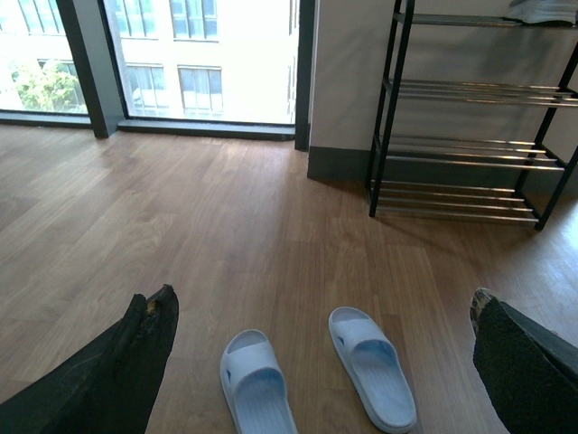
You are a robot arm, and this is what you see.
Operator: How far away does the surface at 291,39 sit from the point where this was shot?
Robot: About 143.8 cm from the camera.
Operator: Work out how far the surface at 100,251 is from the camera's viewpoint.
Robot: Roughly 91.6 cm from the viewpoint.
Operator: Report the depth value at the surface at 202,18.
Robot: That's 144.4 cm.
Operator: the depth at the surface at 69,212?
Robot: Roughly 108.0 cm.
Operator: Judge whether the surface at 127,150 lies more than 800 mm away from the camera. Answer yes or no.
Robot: Yes
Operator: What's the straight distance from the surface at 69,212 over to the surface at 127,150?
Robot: It comes to 50.1 cm.
